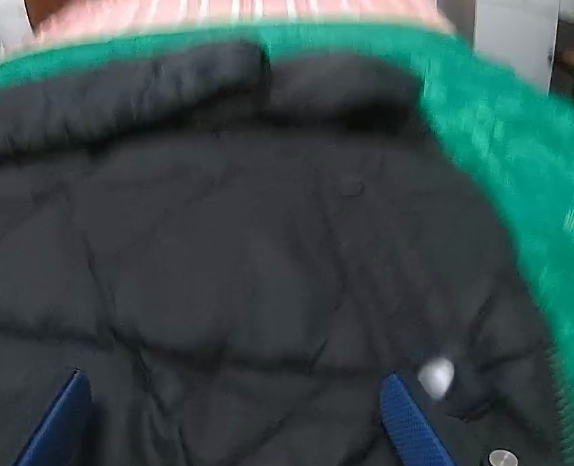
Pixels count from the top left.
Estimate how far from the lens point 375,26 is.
93.9 centimeters
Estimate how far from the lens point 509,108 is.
41.3 centimeters
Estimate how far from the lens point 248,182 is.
22.4 centimeters
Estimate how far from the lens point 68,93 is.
31.2 centimeters
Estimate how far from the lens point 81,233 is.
19.2 centimeters
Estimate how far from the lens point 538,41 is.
146.1 centimeters
